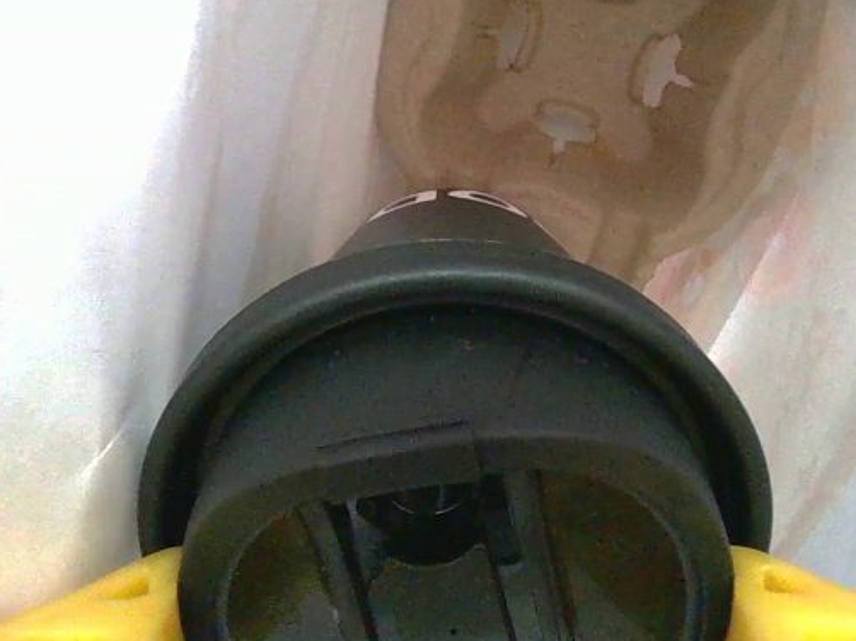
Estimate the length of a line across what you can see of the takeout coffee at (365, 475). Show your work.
Physical size ≈ 8.1 cm
Endpoints: (142, 475), (766, 475)
Size in the image = 766 − 142 = 624 px
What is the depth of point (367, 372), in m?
0.07
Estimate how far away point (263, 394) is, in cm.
7.9
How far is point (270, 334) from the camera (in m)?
0.08
